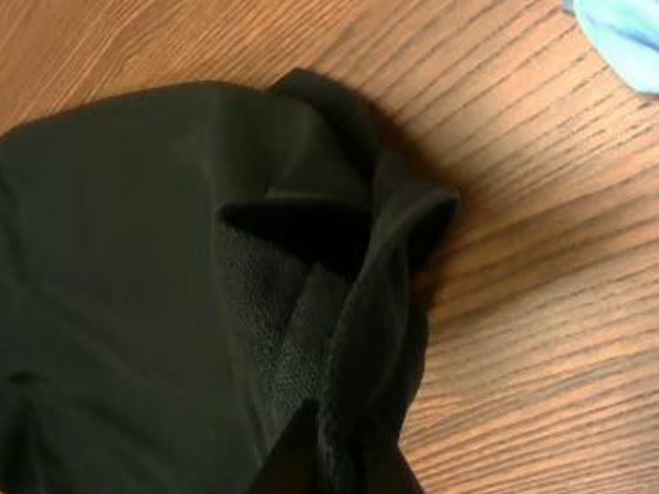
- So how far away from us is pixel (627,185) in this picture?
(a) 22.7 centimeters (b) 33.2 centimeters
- a
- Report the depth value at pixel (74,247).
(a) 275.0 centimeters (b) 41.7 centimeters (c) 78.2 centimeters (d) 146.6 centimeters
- b
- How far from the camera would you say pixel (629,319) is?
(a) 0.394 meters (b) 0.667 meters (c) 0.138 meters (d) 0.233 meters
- d
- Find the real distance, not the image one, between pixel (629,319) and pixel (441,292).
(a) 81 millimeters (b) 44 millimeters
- a
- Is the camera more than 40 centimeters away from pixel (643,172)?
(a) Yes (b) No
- b
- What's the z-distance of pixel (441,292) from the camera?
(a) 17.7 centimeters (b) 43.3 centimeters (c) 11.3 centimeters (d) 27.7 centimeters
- d
